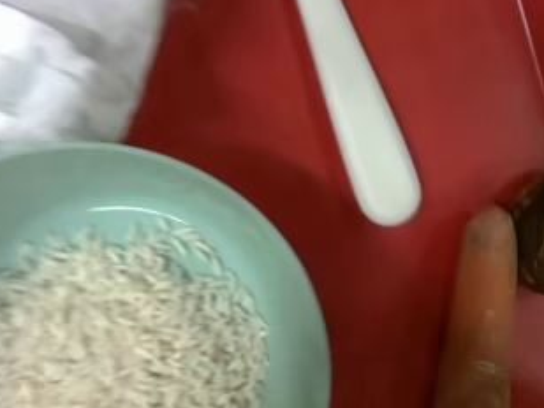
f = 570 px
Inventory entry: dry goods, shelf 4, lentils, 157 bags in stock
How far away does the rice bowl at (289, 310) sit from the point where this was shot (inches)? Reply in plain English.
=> The depth is 7.2 in.
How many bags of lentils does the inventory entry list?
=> 157 bags
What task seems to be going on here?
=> It looks like someone is handling or sorting food and kitchen items on a table.
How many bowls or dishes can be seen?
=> There is one.
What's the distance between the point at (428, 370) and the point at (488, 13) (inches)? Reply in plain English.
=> About 5.1 in apart.
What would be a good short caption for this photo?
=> Tabletop with food items, seen from above
